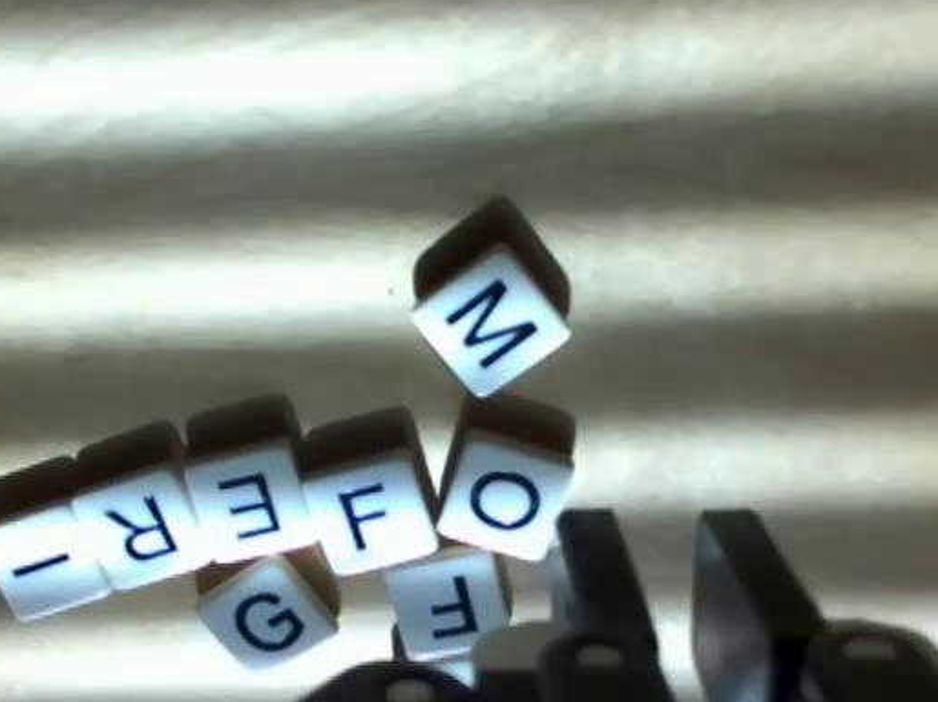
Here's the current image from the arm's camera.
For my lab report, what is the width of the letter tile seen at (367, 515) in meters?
0.020

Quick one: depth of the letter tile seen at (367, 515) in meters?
0.220

